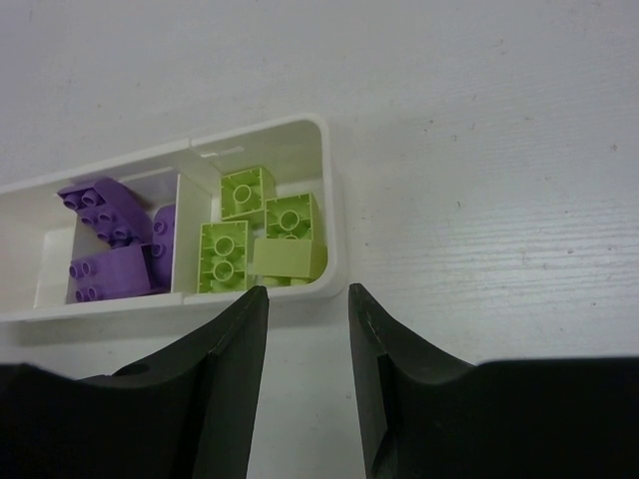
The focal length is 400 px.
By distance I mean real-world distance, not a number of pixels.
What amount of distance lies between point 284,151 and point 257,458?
0.610 ft

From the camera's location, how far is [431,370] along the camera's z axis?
0.070 m

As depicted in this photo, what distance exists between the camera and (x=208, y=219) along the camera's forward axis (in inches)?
10.94

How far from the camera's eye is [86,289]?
0.246 metres

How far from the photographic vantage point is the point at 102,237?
10.99 inches

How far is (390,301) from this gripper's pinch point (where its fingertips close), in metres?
0.097

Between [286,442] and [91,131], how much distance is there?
0.315 meters

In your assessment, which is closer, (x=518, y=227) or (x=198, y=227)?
(x=518, y=227)

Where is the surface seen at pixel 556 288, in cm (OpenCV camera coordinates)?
(12.4, 2.5, 20.7)

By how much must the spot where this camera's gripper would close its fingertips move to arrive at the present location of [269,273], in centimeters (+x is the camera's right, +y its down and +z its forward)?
(-2.1, -0.3, 5.0)

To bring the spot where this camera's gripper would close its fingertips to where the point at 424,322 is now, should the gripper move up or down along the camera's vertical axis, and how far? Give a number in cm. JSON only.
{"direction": "down", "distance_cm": 2.6}

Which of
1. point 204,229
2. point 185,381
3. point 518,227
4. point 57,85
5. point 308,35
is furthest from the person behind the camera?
point 57,85

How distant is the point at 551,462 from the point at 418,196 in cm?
22.4

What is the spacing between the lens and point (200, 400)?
2.70 inches

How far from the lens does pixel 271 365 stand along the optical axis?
246mm

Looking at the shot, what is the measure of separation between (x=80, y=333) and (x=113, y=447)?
30.4 centimetres

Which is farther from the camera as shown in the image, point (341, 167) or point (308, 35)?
point (308, 35)

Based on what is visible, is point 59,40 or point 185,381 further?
point 59,40

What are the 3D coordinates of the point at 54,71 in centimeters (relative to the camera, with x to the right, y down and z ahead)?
(-27.3, -17.5, 39.9)

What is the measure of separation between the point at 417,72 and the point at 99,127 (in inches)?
11.06

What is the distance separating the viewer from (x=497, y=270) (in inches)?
8.60

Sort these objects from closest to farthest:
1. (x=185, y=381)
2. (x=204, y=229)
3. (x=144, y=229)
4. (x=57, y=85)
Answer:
(x=185, y=381) < (x=204, y=229) < (x=144, y=229) < (x=57, y=85)

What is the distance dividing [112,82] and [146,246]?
0.667 feet

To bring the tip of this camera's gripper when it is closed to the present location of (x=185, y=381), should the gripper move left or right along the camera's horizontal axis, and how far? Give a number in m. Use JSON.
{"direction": "left", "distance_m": 0.017}

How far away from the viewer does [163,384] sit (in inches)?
2.27

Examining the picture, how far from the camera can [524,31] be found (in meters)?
0.249

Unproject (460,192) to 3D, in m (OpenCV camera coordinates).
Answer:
(0.083, -0.030, 0.236)
